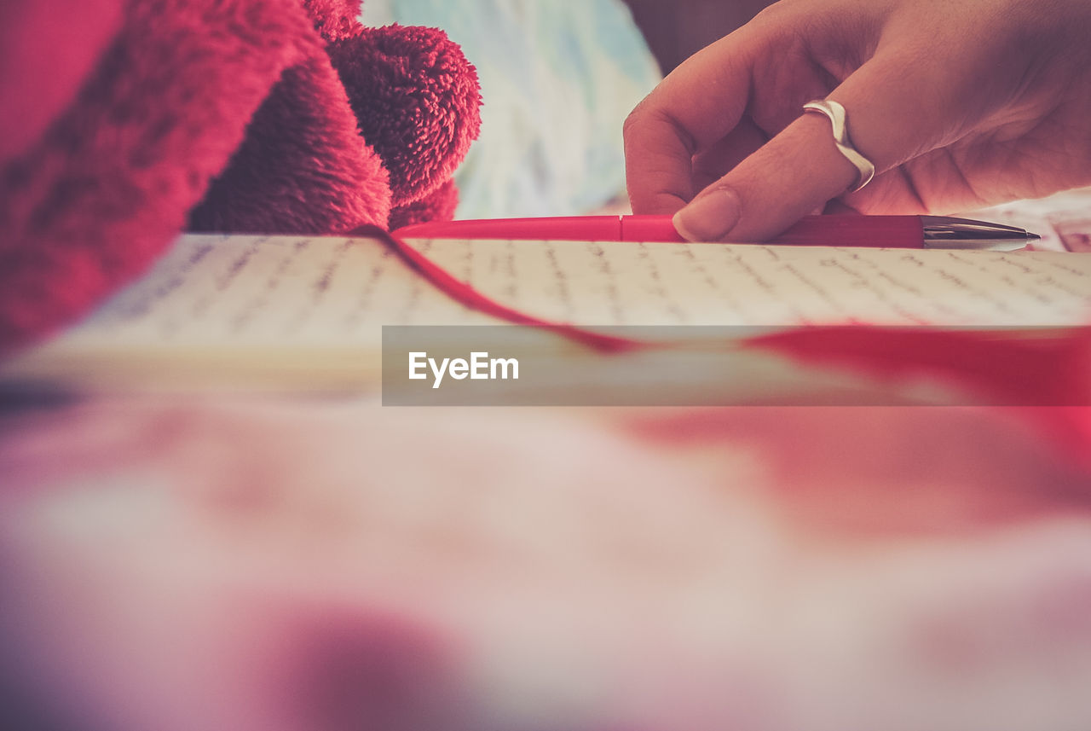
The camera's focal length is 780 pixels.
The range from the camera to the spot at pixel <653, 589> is 0.097 meters.
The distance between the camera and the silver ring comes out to 0.167 meters.
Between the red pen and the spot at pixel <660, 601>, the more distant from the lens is the red pen.
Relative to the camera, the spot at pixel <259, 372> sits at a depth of 0.092 meters.
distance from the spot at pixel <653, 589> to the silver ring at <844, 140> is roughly 0.115 meters
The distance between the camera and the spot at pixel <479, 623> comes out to 0.096 meters.
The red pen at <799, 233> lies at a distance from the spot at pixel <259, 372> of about 0.108 meters.
